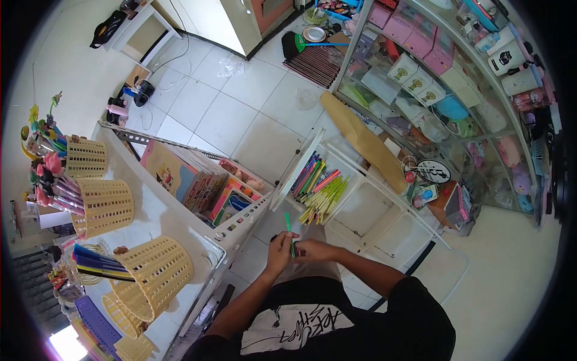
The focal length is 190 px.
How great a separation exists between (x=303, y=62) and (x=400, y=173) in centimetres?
110.0

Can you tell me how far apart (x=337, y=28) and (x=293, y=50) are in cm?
48.1

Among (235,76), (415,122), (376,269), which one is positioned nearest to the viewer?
(376,269)

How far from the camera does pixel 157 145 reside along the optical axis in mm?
442

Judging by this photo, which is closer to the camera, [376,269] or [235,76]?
[376,269]

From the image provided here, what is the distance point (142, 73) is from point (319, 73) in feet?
5.75

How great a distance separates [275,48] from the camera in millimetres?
1234

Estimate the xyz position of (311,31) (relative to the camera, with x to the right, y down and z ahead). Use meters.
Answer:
(0.220, -1.153, 1.134)

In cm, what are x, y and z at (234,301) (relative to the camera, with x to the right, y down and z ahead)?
(-12.8, 32.2, 38.7)

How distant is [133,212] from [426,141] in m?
1.45

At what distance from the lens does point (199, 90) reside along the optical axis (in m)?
1.30

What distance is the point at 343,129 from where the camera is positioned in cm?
118.9

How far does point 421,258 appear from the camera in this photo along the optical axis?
116.5cm

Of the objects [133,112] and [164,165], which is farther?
[133,112]

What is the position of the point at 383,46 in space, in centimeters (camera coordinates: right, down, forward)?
(42.9, -56.1, 56.5)

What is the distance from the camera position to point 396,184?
1147mm

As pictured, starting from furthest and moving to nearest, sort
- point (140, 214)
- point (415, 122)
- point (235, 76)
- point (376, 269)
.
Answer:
point (235, 76), point (415, 122), point (376, 269), point (140, 214)

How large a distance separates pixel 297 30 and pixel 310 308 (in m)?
1.76

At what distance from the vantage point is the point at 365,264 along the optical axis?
1.427 feet

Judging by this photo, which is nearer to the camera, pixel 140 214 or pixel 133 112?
pixel 140 214

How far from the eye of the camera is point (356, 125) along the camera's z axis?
3.714 ft

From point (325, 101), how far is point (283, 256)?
1.07m

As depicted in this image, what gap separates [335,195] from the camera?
0.83 metres
